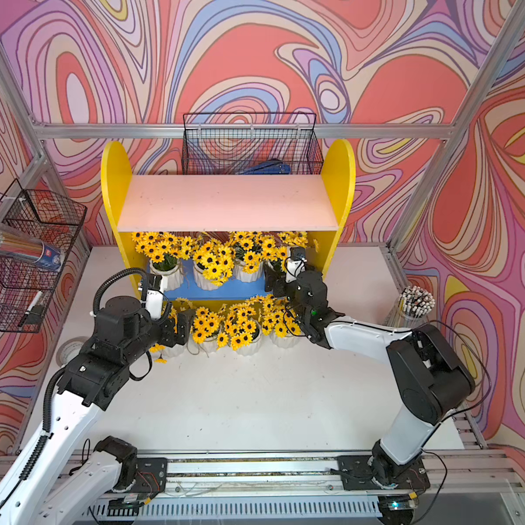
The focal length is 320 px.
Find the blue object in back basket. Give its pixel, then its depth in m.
(274, 167), 0.903 m
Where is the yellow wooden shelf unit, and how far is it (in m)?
(194, 237), 0.904 m
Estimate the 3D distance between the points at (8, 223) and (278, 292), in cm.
68.3
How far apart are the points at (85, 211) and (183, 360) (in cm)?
50.3
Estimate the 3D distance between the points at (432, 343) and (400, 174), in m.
0.738
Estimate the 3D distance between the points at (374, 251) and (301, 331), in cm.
68.8
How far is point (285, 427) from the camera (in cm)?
81.9
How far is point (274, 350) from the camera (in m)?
0.958
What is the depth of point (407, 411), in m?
0.520
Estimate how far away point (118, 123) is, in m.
0.912
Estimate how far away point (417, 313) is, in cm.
83.7
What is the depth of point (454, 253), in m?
0.935
